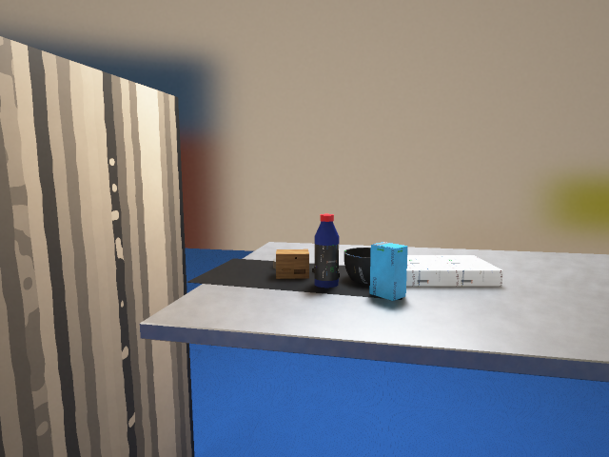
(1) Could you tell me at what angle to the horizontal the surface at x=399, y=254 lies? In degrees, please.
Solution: 90°.
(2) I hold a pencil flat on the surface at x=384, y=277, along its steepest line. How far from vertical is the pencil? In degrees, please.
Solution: 0°.
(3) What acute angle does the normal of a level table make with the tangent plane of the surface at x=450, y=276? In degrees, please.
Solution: 0°.
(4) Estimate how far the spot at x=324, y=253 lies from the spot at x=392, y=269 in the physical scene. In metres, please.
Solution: 0.152 m.
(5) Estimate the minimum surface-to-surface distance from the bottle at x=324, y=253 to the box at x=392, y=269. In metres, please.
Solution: 0.083 m.
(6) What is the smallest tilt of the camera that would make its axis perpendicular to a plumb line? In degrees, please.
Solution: 9°.
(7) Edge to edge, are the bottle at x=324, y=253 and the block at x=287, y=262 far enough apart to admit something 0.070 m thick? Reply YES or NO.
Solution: NO.
